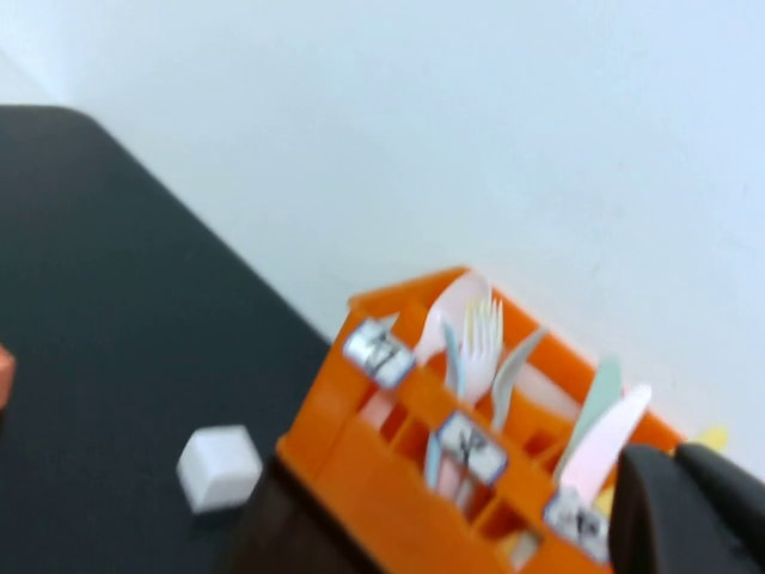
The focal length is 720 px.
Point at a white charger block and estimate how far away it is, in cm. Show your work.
Location: (219, 465)
Edge pixels: (179, 474), (261, 460)
Span in the image = √((261 − 179)² + (474 − 460)²) = 83 px
Physical span ≈ 4.8 cm
Distance from the camera = focal length × physical span ÷ span in the image = 720 × 4.8 ÷ 83 = 41.6 cm
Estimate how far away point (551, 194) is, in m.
0.476
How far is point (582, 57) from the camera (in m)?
0.443
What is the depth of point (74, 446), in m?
0.413
